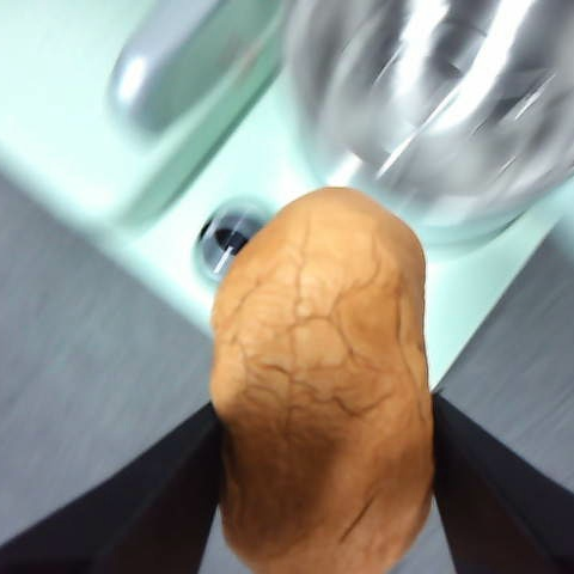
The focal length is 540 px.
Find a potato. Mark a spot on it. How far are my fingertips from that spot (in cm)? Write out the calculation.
Where the fingertips would meet: pixel (328, 414), depth ≈ 12.3 cm
Potato: pixel (322, 441), depth ≈ 10.5 cm
Forward = object depth - fingertip depth = 10.5 - 12.3 = -1.8 cm
Right of the fingertips ≈ -0.1 cm
Down from the fingertips ≈ 0.1 cm
Total distance = √(forward² + right² + down²) = √((-1.8)² + (-0.1)² + 0.1²) = 1.8 cm
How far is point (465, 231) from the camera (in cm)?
26.0
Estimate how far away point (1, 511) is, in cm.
34.4
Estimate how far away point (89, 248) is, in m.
0.368
